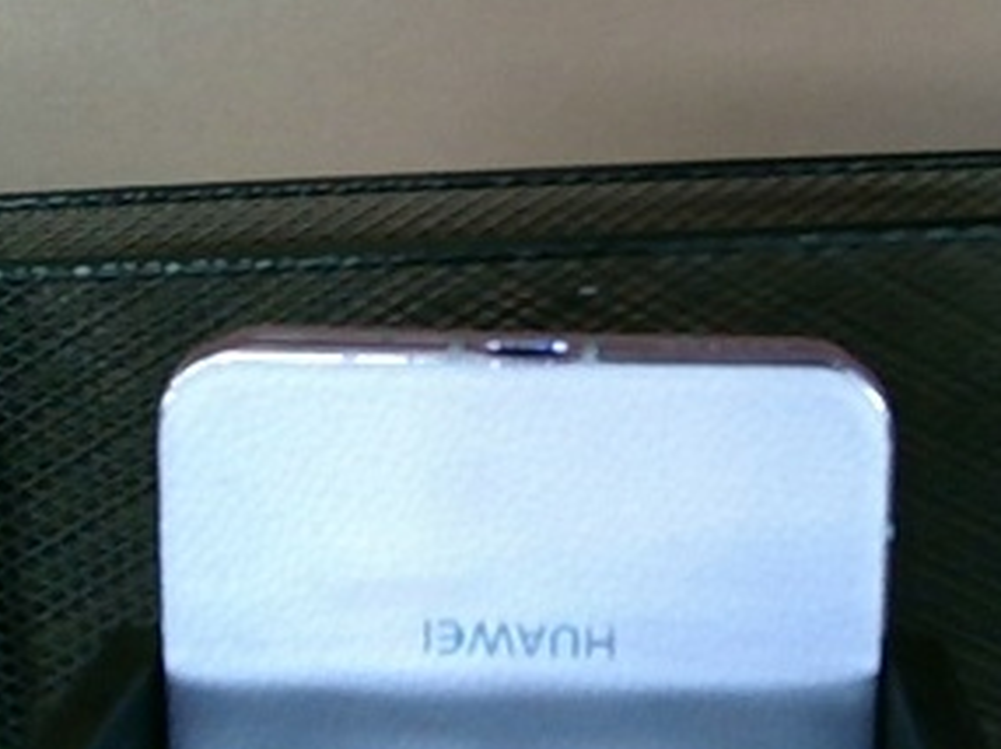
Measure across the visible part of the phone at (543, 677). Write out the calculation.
True size: about 7.3 cm
Endpoints: (169, 677), (876, 677)
Size in the image = 876 - 169 = 707 px
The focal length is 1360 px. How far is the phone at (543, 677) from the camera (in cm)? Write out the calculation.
Depth = focal length * true size / size in the image = 1360 * 7.3 / 707 = 14.0 cm
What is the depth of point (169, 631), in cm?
14.0
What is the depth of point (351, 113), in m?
0.25
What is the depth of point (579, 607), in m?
0.14
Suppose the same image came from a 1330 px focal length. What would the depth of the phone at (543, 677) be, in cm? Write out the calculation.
Depth = focal length * true size / size in the image = 1330 * 7.3 / 707 = 13.7 cm
